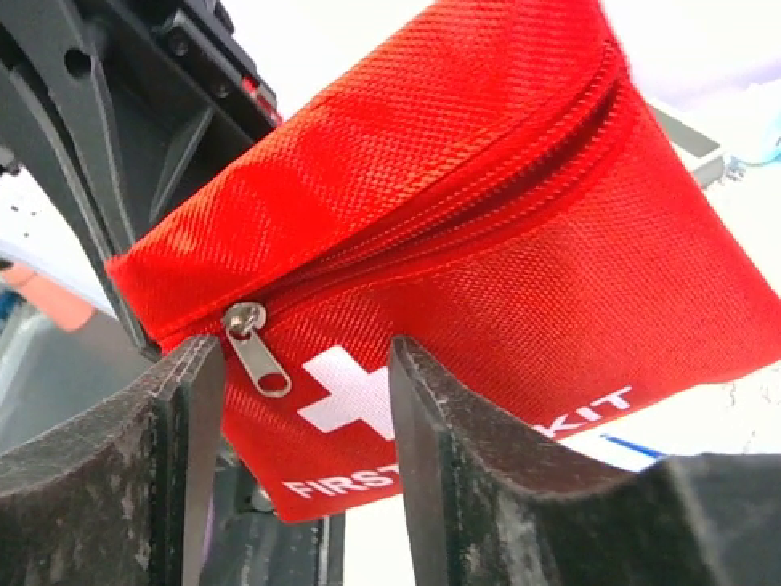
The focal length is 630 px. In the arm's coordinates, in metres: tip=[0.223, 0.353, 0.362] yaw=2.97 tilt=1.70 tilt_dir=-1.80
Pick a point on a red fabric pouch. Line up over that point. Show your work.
Red fabric pouch: at (480, 198)
Where the gripper would land: (302, 350)
Error right in the picture ~ 0.051 m
Error up in the picture ~ -0.004 m
Picture right, in the arm's axes = (cos(yaw), sin(yaw)) = (cos(2.97), sin(2.97)) = (-0.985, 0.171)
Picture up, in the arm's axes = (-sin(yaw), cos(yaw)) = (-0.171, -0.985)
Move = error right * picture right + error up * picture up = 0.051 * (-0.985, 0.171) + (-0.004) * (-0.171, -0.985) = (-0.050, 0.013) m
Goal = tip + move = (0.223, 0.353) + (-0.050, 0.013) = (0.173, 0.366) m
Distance to move = sqrt((-0.050)**2 + 0.013**2) = 0.052 m
Lined up to begin with (within 0.02 m)? 0.052 >= 0.02, so no
